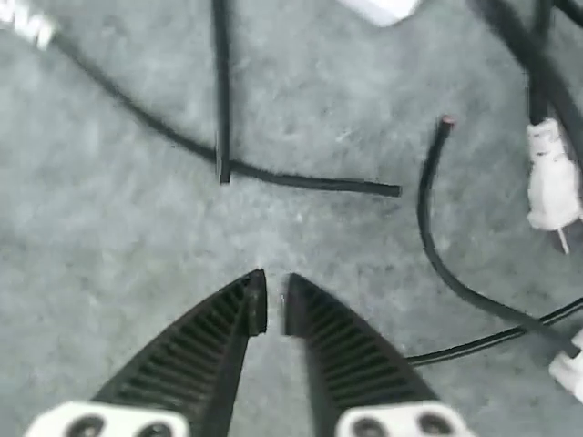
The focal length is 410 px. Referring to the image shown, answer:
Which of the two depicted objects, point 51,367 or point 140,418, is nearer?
point 140,418

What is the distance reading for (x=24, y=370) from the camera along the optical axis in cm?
16.5

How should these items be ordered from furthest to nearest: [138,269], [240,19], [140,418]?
[138,269]
[240,19]
[140,418]

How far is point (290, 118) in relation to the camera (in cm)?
14.7

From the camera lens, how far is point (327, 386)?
0.283 feet

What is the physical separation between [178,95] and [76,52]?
0.03 metres

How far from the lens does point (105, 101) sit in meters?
0.14

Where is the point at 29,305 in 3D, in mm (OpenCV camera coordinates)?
(-104, 33, 158)

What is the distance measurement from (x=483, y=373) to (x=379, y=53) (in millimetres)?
143

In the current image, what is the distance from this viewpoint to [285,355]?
173mm

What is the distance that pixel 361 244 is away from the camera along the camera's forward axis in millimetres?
162

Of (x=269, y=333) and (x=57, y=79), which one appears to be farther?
(x=269, y=333)

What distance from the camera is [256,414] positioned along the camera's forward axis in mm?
179

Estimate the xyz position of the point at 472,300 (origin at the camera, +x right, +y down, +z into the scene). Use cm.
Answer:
(6.4, 3.0, 15.3)

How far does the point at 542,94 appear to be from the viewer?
0.15m

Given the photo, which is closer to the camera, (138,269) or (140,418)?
(140,418)

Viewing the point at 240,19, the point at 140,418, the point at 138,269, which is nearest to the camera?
the point at 140,418

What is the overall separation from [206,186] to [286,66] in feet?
0.17

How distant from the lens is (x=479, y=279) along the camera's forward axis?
6.69 inches

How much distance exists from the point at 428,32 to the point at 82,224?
0.463ft

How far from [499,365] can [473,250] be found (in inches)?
2.25

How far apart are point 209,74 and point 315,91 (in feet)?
0.12

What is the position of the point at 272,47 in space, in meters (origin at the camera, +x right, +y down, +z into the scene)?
(-0.009, -0.058, 0.140)
